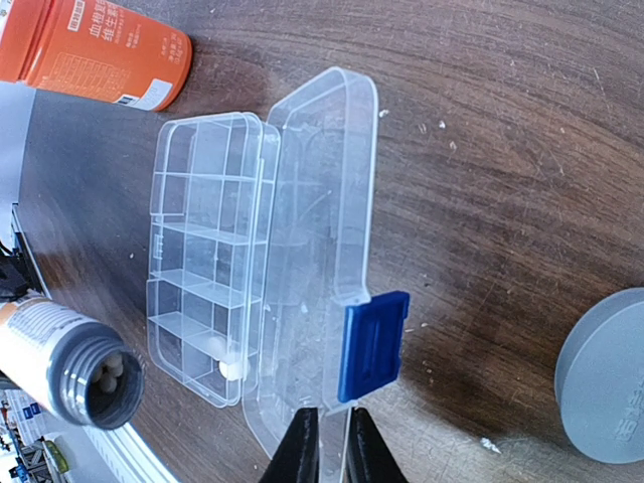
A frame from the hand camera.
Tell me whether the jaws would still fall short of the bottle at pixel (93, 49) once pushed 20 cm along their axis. No.
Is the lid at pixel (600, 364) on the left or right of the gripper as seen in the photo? Right, as far as I can tell.
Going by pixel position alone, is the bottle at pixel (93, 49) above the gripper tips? Yes.
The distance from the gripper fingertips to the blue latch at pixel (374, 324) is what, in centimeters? Roughly 4.1 cm.
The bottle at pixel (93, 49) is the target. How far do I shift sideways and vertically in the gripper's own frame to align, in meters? Shift 0.111 m to the left and 0.121 m up.
